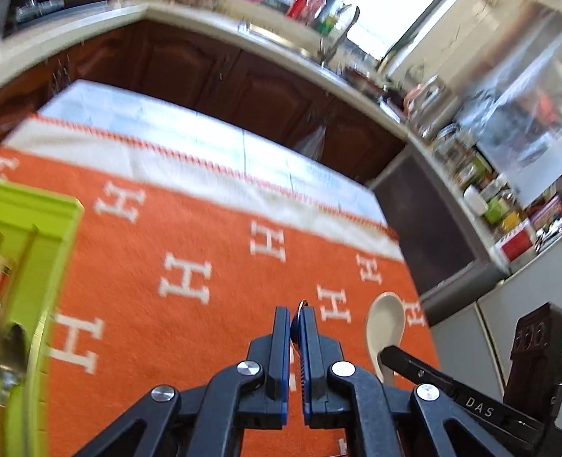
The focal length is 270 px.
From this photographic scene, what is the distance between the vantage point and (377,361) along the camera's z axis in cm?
19.4

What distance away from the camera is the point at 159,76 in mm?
741

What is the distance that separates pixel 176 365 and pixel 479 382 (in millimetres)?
752

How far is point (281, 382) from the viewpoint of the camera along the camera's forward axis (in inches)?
2.80

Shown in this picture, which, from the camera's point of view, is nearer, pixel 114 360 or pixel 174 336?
pixel 114 360

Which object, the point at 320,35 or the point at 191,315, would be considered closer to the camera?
the point at 191,315

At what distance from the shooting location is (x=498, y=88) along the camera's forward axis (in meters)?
0.90

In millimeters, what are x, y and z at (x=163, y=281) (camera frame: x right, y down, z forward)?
(-105, 45, 225)

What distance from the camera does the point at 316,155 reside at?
102.4cm

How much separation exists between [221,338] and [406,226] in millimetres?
871

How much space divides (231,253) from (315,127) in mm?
816

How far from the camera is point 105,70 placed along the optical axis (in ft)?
1.83

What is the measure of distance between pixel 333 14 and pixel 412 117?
685mm

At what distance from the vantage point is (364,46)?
132.0cm

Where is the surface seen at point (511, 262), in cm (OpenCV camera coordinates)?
(72.9, 9.3, 63.6)

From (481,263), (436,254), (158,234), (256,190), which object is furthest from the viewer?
(436,254)

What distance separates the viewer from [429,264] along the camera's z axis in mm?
790

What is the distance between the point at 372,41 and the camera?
1.31 metres

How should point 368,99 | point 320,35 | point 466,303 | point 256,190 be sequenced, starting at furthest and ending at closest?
point 320,35, point 368,99, point 466,303, point 256,190

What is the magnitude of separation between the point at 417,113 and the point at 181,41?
999mm

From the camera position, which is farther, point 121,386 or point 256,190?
point 256,190

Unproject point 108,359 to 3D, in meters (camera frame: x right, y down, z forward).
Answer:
(-0.130, 0.094, 0.156)

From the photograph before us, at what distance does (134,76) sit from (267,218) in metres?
0.78
